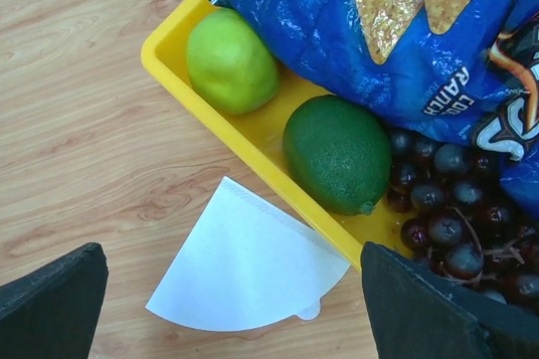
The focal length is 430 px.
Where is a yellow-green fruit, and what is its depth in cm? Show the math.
Pixel: (233, 73)
Edges: (197, 26), (259, 106)
Apparent size = √((259 − 197)² + (106 − 26)²) = 101 px
Actual size ≈ 6.9 cm
Depth = focal length × actual size ÷ apparent size = 430 × 6.9 ÷ 101 = 29.4 cm
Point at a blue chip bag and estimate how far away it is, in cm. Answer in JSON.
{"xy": [518, 69], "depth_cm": 20.5}
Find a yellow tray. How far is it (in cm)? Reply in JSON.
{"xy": [257, 154], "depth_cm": 27.1}
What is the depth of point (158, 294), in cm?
33.2
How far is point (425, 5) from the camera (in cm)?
21.3
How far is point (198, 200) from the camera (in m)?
0.341
